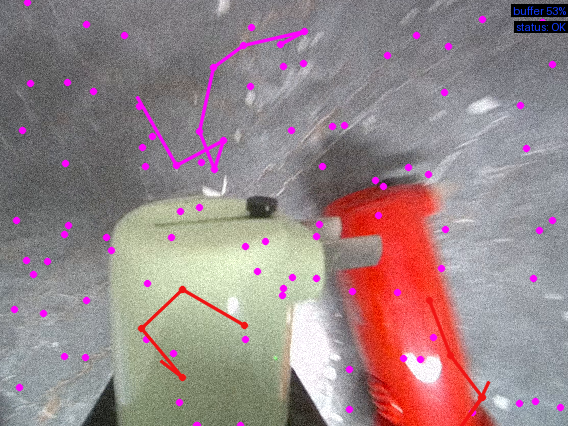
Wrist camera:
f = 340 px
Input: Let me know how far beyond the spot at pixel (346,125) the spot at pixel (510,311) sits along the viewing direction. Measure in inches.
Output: It's 1.3 inches deeper.
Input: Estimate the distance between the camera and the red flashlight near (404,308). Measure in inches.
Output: It's roughly 5.3 inches from the lens.
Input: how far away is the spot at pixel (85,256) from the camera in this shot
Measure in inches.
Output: Maybe 5.3 inches.
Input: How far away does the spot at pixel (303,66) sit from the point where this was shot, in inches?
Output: It's about 5.9 inches away.
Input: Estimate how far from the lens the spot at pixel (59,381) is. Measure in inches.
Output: 5.4 inches, roughly.
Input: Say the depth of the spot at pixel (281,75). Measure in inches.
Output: The spot at pixel (281,75) sits about 5.8 inches away.
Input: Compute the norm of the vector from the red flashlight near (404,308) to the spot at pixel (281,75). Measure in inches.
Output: Close to 3.8 inches.
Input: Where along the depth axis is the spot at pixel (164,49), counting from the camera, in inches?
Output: The depth is 5.2 inches.
